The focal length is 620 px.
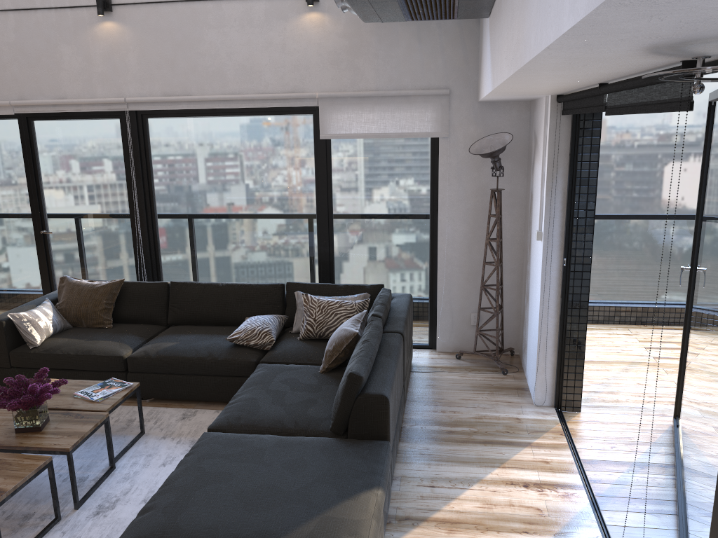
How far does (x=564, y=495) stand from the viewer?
324 centimetres

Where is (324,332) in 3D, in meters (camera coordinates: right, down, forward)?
(-0.24, 0.39, 4.45)

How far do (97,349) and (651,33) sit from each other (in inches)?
165

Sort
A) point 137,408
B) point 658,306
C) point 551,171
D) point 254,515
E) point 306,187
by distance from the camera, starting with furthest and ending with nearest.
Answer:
point 658,306
point 306,187
point 137,408
point 551,171
point 254,515

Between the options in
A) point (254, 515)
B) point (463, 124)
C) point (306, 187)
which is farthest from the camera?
point (306, 187)

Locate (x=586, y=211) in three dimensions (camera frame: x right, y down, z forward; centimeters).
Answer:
(143, -42, 392)

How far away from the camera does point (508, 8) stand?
7.52 ft

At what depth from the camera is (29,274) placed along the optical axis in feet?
18.9

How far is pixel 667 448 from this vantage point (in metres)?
3.75

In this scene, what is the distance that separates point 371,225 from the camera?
5.23 meters

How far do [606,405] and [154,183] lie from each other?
404 centimetres

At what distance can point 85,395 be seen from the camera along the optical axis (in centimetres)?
369

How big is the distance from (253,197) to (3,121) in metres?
2.32

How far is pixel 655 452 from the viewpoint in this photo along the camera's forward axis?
146 inches

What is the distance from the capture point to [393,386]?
11.0 ft

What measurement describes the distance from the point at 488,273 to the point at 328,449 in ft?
8.40

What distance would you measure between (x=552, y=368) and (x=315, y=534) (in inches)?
93.3

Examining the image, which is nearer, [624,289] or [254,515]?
[254,515]

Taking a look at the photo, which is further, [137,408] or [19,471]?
[137,408]

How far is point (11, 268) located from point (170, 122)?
2.12 m

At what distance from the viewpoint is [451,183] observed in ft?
16.3

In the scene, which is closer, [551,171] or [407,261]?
[551,171]

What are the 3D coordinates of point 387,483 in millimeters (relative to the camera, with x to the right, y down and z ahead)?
(131, 950, 2877)
